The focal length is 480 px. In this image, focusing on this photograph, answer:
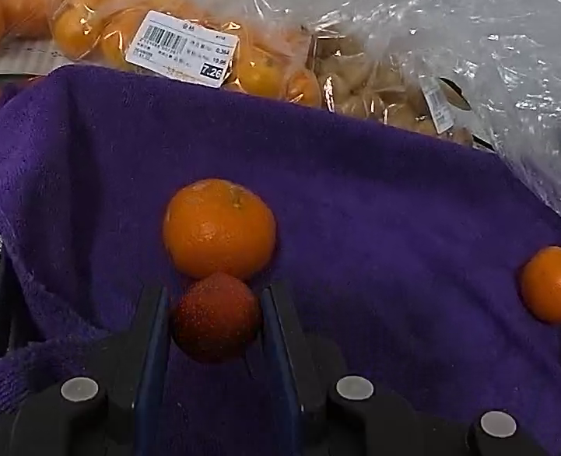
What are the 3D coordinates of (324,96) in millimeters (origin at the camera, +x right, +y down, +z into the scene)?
(29, -82, 294)

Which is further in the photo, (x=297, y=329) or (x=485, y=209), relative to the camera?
(x=485, y=209)

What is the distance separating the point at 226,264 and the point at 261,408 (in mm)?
51

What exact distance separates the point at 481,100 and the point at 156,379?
0.283 metres

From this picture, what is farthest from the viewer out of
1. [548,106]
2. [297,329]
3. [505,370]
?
[548,106]

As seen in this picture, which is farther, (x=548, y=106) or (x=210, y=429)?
(x=548, y=106)

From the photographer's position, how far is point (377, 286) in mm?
215

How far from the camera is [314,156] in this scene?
0.239 meters

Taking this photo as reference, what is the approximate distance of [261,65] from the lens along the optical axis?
0.261 m

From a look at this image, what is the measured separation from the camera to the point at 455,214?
0.276 metres

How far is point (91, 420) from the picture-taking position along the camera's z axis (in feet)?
0.240

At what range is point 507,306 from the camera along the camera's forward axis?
238 mm

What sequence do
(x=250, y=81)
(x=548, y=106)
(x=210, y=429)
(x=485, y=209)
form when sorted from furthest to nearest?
(x=548, y=106) > (x=485, y=209) > (x=250, y=81) > (x=210, y=429)

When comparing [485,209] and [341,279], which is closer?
[341,279]

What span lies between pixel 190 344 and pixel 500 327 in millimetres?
179

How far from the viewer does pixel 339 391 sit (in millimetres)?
83

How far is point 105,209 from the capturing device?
0.180 metres

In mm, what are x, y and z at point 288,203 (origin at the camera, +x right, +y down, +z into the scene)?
(4, -12, 229)

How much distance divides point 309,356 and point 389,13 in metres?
0.280

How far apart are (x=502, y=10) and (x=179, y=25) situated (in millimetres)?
225

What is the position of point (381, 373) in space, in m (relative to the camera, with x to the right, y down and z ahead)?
(0.041, 0.058, 0.182)

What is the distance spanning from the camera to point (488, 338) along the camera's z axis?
218 mm

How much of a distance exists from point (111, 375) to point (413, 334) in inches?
5.94
